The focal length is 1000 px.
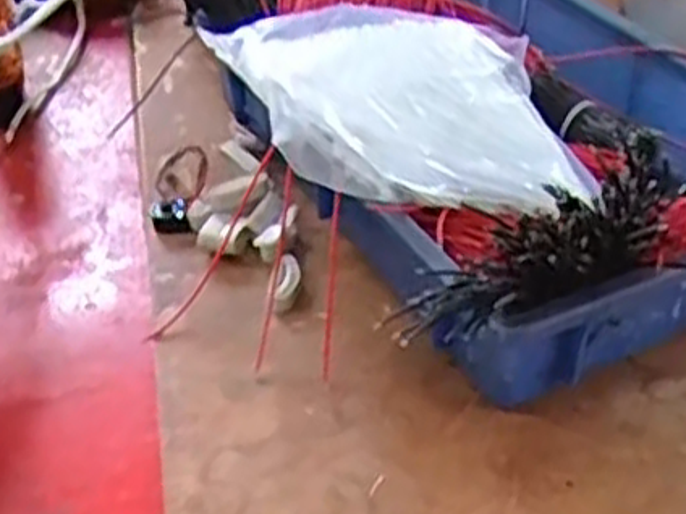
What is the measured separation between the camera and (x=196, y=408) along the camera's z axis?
1.856 feet

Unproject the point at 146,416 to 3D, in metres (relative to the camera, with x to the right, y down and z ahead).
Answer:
(-0.112, 0.091, 0.574)

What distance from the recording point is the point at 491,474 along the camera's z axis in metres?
0.52

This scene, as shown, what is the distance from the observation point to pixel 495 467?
52.6 centimetres

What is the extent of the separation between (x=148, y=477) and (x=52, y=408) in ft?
0.29

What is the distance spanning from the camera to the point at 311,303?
2.057ft

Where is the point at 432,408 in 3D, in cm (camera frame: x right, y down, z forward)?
(5.1, 8.5, 56.2)

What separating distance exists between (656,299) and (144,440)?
0.30 metres

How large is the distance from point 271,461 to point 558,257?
196 mm

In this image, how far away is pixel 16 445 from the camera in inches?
22.89

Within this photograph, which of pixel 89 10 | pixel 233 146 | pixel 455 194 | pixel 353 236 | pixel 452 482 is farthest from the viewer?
pixel 89 10

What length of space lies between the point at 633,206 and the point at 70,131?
52.1 centimetres

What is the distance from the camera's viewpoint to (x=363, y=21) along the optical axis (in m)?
0.67

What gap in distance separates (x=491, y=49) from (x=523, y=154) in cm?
11.7

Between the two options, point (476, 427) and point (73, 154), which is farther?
point (73, 154)

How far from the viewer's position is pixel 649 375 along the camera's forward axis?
57.5cm

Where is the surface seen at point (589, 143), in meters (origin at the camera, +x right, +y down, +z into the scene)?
(0.176, -0.082, 0.707)

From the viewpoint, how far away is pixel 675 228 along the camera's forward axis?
48.0cm

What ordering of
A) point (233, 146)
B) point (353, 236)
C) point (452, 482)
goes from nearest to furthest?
point (452, 482) < point (353, 236) < point (233, 146)

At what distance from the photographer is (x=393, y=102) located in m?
0.61

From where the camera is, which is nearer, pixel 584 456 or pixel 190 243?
pixel 584 456

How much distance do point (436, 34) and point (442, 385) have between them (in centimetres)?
25.1

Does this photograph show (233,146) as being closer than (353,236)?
No
